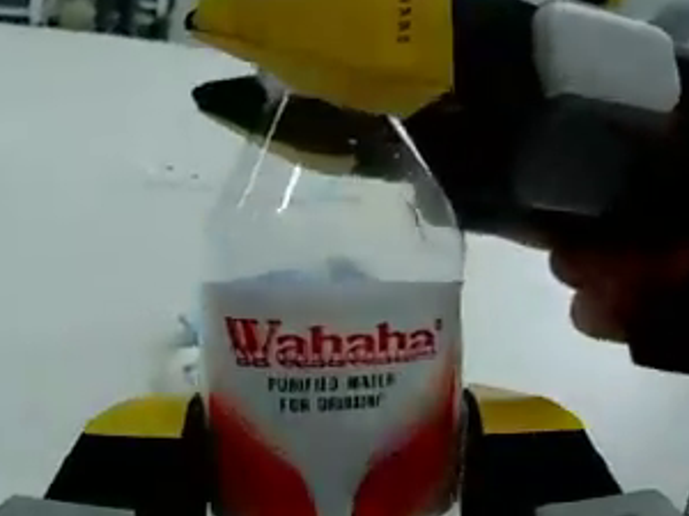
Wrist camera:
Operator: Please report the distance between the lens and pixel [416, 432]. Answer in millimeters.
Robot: 85 mm
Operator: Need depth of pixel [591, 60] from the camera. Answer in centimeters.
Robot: 7.8 cm
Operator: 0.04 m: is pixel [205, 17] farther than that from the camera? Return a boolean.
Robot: True
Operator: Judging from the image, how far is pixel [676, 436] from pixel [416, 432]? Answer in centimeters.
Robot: 58.8 cm
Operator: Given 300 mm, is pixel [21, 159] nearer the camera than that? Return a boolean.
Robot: False
